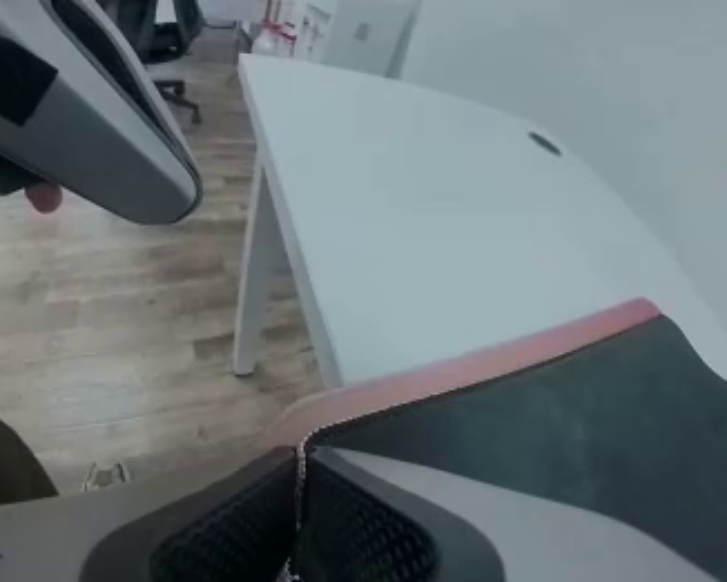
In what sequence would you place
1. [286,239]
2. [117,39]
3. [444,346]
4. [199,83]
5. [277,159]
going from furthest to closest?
1. [199,83]
2. [277,159]
3. [286,239]
4. [444,346]
5. [117,39]

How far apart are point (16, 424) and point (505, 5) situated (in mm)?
1686

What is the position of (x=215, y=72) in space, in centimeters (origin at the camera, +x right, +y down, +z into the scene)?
(-107.0, -165.2, 209.2)

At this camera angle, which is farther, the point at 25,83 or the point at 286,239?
the point at 286,239

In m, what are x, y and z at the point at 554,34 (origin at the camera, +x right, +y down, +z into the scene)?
(0.481, -0.609, 0.657)

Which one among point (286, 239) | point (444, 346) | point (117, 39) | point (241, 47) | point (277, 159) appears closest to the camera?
point (117, 39)

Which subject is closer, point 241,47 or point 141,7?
point 141,7

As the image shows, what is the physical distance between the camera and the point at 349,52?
1050 mm

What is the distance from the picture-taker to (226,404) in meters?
0.82

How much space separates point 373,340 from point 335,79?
375 mm

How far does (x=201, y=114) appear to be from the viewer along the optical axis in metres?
1.67

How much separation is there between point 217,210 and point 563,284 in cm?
126.6

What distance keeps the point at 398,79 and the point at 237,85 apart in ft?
4.95

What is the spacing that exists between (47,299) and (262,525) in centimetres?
114.1

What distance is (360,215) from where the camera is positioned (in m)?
0.23

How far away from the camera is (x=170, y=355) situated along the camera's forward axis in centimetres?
83.2

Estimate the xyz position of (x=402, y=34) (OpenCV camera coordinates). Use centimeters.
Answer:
(16.8, -93.0, 105.8)

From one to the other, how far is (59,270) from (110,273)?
181 mm

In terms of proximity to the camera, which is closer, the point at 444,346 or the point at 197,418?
the point at 444,346

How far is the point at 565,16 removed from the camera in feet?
2.03

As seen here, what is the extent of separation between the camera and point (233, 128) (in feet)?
5.50

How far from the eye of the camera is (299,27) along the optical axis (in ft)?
3.65

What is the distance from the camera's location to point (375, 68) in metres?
1.13
